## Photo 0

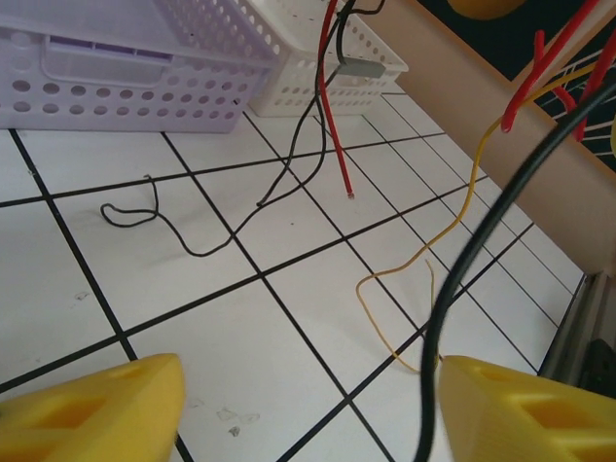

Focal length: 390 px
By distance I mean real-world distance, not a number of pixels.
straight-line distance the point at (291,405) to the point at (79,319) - 12 centimeters
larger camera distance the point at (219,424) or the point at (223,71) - the point at (223,71)
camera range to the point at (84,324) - 20 centimeters
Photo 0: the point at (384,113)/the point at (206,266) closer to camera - the point at (206,266)
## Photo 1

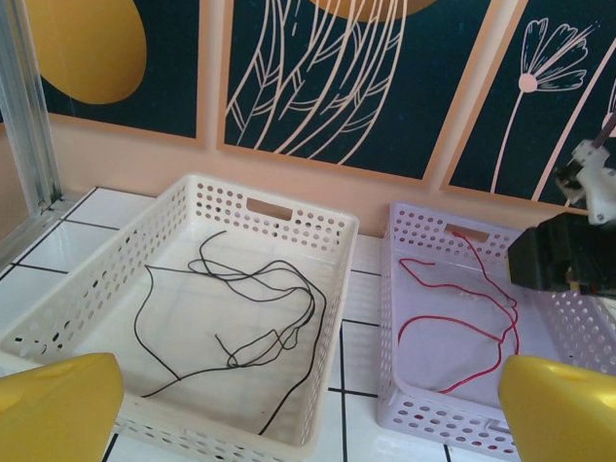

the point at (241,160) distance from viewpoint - 59 centimeters
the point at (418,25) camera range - 48 centimeters
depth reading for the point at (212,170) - 60 centimeters
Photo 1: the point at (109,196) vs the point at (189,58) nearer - the point at (189,58)
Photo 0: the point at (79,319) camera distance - 20 centimeters
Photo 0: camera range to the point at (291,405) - 22 centimeters
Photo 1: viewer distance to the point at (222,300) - 46 centimeters
